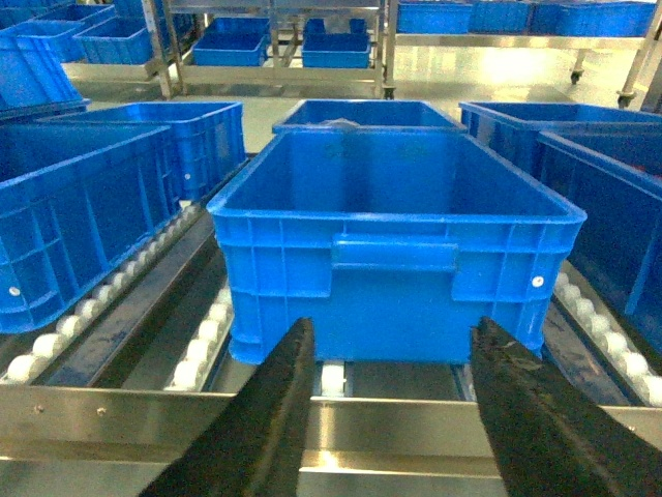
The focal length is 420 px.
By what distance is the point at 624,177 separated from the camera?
19.31 inches

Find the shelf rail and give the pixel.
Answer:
[393, 415]

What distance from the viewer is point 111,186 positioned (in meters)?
0.587

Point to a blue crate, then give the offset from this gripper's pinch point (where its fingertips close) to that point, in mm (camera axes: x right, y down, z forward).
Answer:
(398, 238), offset (40, -37, 238)

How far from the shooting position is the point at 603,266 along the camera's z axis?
55.4 cm

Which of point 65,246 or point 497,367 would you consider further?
point 65,246

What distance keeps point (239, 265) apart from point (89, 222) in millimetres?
301

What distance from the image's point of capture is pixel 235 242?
0.352 metres

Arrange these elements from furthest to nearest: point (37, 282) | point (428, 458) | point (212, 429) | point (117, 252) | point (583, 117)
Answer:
1. point (583, 117)
2. point (117, 252)
3. point (37, 282)
4. point (428, 458)
5. point (212, 429)

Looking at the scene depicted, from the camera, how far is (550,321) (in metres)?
0.462

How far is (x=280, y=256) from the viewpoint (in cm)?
35.6

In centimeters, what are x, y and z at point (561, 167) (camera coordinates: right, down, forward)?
(35.6, -14.2, 65.8)

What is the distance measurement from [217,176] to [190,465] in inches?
36.99

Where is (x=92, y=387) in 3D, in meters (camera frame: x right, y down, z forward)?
(-0.219, 0.118, 0.364)

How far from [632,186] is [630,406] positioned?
25.5 cm

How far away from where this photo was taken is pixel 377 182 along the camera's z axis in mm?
754

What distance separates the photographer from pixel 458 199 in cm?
70.5

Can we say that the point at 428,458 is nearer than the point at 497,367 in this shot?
No

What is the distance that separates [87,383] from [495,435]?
0.401m
